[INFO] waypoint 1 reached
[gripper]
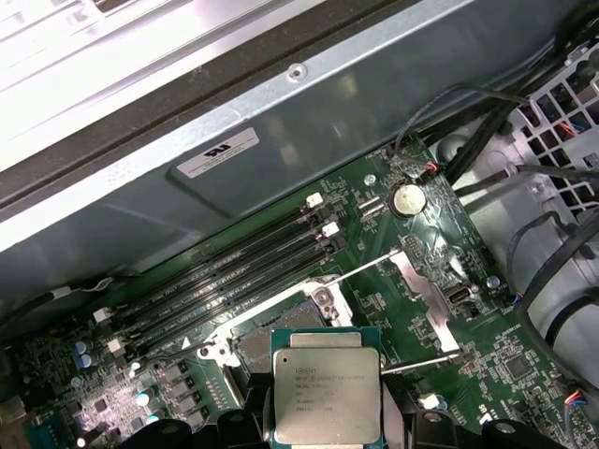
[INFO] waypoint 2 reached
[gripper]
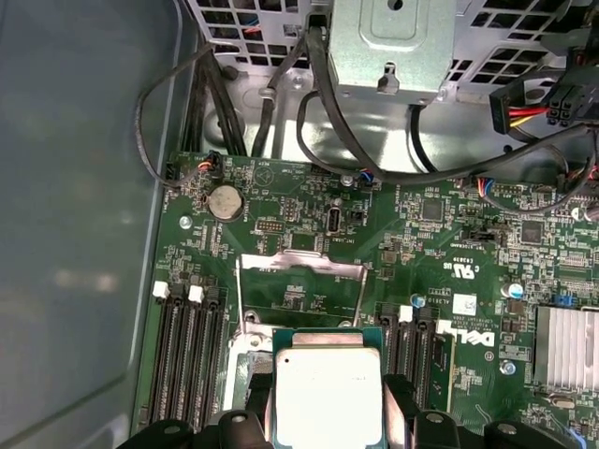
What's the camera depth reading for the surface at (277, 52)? Around 222 millimeters.
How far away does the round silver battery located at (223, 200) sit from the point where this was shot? 219 millimeters or so.
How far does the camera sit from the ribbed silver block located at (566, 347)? It's about 200 millimeters away.
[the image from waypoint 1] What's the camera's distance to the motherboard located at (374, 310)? Close to 234 millimeters.
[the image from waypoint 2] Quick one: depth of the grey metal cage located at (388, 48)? Approximately 144 millimeters.
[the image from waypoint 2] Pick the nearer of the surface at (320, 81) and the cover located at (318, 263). The surface at (320, 81) is nearer the lens.
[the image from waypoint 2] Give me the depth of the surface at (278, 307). It's 218 millimeters away.
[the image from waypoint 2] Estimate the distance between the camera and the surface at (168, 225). Looks like 225 millimeters.
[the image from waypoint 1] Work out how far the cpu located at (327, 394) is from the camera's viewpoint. 147 millimeters from the camera.
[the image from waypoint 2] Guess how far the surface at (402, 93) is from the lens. About 147 millimeters from the camera.
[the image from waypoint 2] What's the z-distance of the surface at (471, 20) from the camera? 176 millimeters, roughly.
